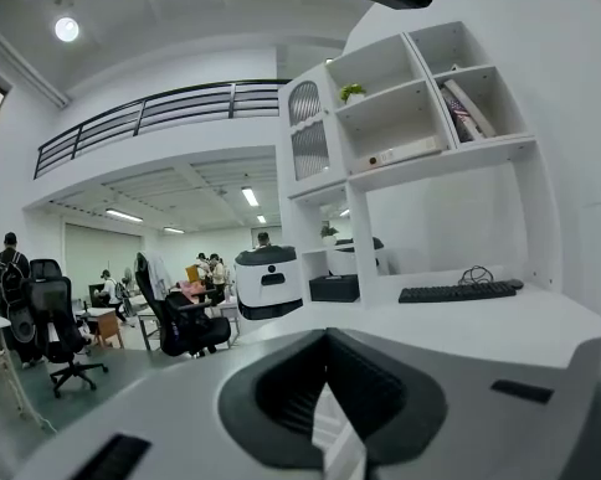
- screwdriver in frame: No
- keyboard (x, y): (458, 292)
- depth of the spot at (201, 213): 4651 millimeters
